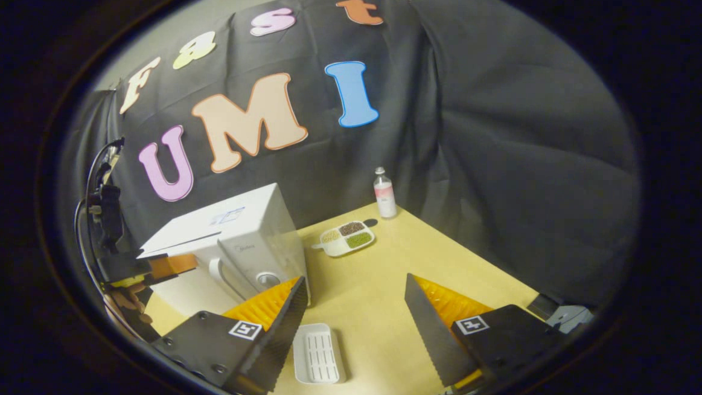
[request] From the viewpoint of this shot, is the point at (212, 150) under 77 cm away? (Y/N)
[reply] Y
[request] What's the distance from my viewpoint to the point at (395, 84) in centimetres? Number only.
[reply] 67.6
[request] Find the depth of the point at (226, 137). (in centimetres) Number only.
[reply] 54.6
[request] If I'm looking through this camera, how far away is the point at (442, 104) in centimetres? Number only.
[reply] 76.2
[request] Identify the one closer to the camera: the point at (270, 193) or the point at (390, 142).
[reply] point at (270, 193)
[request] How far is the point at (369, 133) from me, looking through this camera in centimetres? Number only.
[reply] 73.5
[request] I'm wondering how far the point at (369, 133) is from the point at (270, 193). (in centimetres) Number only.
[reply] 48.5
